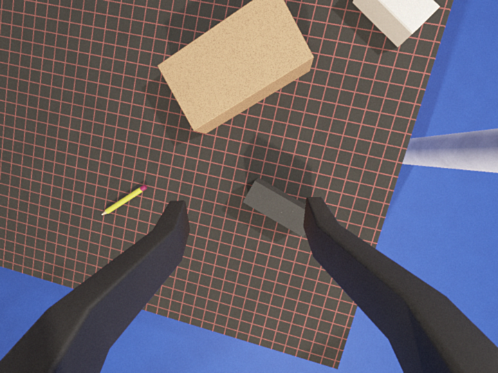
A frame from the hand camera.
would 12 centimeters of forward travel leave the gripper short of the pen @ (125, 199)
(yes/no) yes
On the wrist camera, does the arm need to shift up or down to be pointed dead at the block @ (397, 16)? up
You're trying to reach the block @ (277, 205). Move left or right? right
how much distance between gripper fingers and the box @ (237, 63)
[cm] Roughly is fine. 27 centimeters
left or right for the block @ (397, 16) right
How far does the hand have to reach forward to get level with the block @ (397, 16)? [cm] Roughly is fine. 27 centimeters
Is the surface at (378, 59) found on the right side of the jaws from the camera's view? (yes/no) yes
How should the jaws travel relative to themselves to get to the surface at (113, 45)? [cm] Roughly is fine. 20 centimeters left, 6 centimeters up, 36 centimeters forward
